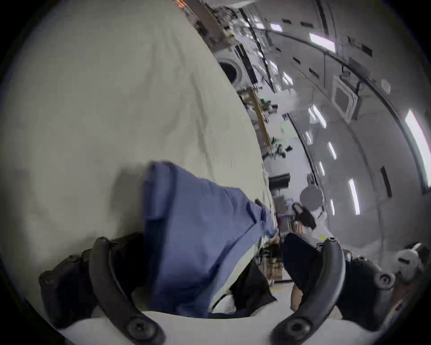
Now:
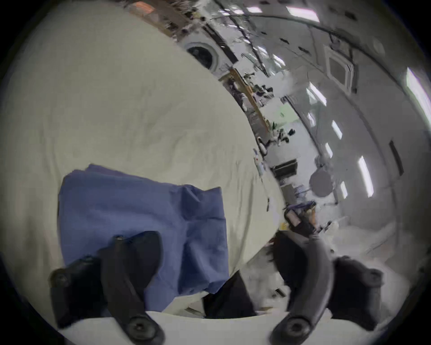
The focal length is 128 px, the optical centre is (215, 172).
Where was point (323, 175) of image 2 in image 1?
[315, 190]
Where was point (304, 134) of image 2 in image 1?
[301, 151]
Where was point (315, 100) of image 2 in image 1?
[315, 121]
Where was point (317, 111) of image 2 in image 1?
[315, 131]
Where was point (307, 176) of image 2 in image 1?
[298, 191]
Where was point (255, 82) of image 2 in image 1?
[261, 96]
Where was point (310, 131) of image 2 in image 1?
[306, 149]
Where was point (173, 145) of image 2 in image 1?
[239, 164]
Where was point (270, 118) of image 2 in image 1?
[271, 132]
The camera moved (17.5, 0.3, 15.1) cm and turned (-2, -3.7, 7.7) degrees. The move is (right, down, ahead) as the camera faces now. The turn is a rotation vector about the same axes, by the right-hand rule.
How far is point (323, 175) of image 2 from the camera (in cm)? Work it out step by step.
Match in image 1: (315, 190)
Lens distortion: too large to triangulate
Depth by eye ≈ 285.7 cm
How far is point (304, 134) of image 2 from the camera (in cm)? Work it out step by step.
Match in image 1: (301, 151)
Lens distortion: too large to triangulate
Depth by eye ≈ 728.3 cm
